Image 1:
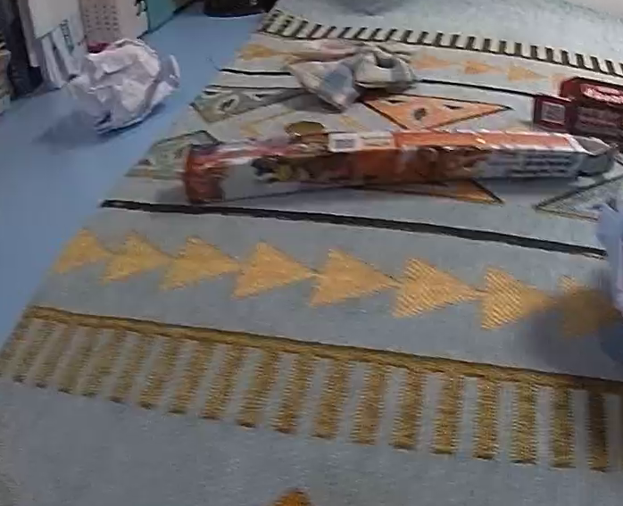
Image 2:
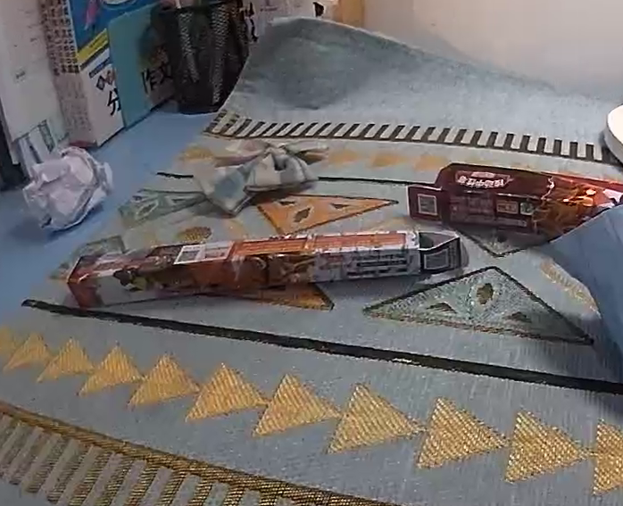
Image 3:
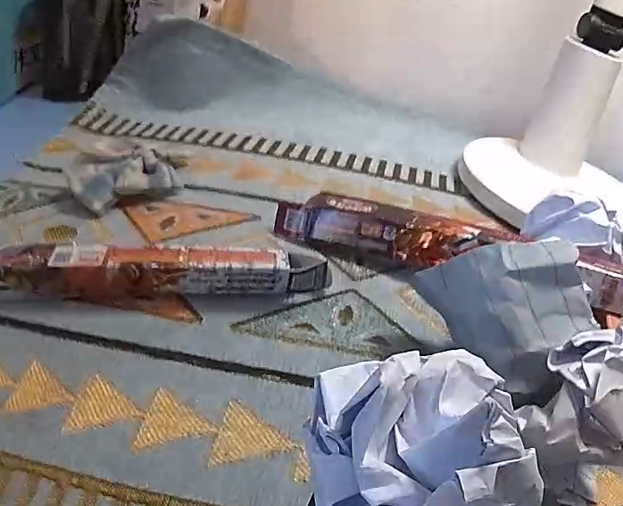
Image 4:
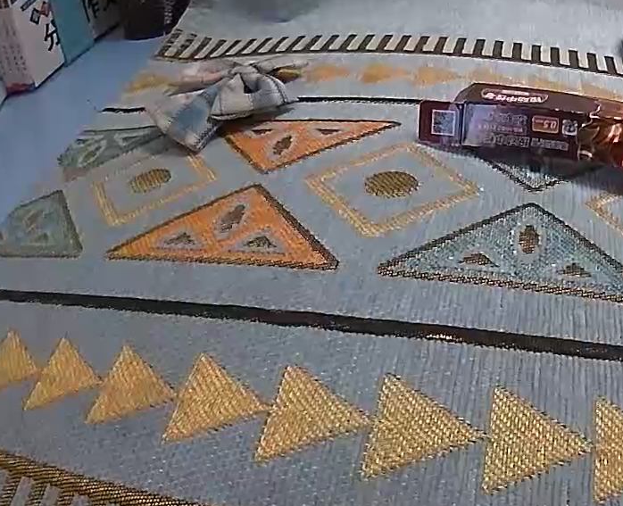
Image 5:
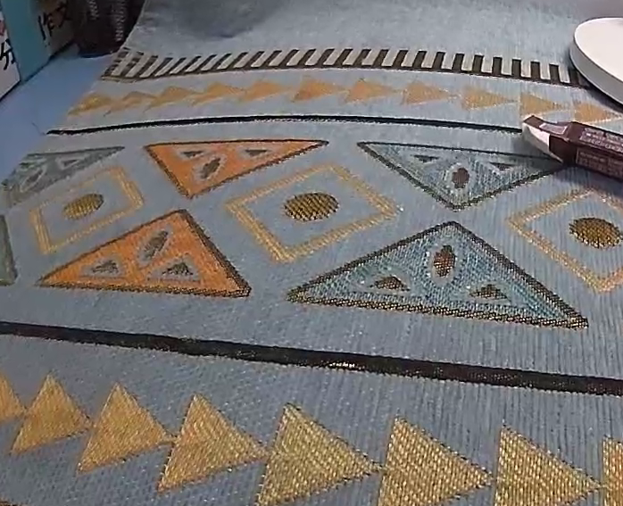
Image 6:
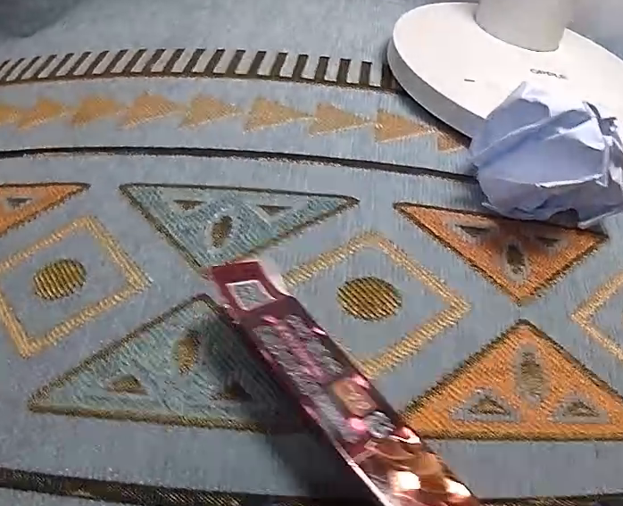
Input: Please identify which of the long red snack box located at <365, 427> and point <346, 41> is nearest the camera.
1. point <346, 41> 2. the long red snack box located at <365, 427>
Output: 2. the long red snack box located at <365, 427>
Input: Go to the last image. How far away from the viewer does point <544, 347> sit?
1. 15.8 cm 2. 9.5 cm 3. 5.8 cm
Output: 1. 15.8 cm
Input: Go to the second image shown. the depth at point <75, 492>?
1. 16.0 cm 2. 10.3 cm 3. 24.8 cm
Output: 1. 16.0 cm
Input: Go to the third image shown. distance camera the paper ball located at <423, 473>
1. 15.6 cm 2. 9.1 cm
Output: 2. 9.1 cm
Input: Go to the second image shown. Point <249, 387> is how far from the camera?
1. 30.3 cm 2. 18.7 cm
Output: 2. 18.7 cm
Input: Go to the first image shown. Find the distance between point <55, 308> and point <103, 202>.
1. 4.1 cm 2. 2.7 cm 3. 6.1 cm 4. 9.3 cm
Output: 3. 6.1 cm
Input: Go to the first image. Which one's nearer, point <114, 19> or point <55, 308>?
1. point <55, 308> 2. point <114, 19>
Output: 1. point <55, 308>
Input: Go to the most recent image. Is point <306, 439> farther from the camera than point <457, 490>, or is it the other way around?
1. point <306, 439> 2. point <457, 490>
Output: 1. point <306, 439>
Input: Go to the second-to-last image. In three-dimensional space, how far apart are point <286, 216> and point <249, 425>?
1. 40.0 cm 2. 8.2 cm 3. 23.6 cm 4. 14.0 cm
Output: 2. 8.2 cm
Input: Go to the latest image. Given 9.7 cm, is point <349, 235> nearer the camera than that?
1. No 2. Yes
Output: 1. No
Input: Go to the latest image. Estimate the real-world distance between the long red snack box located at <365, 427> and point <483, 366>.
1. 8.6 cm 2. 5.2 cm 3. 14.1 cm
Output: 2. 5.2 cm
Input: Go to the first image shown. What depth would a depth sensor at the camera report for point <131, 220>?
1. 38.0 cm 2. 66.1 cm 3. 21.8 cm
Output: 3. 21.8 cm
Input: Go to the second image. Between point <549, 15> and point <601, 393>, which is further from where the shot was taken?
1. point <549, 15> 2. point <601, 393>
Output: 1. point <549, 15>
